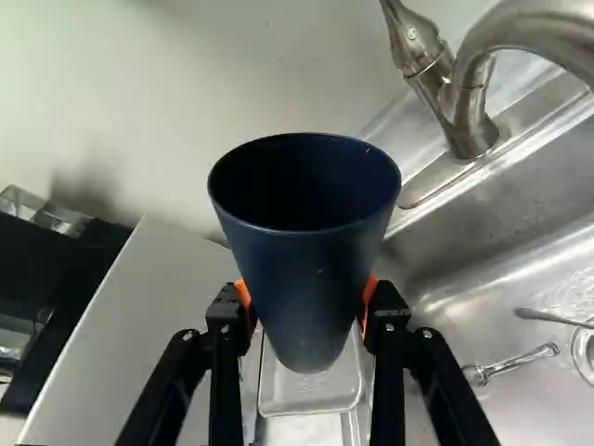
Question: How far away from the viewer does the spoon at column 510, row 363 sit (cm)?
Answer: Approximately 31.9 cm.

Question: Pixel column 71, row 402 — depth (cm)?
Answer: I'd say 24.8 cm.

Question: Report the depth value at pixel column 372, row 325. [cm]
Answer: Estimated at 12.8 cm.

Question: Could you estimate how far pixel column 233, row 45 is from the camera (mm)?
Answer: 301 mm.

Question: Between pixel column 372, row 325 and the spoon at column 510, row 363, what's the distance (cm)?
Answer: It comes to 35.6 cm.

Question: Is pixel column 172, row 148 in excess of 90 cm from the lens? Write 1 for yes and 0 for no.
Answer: 0

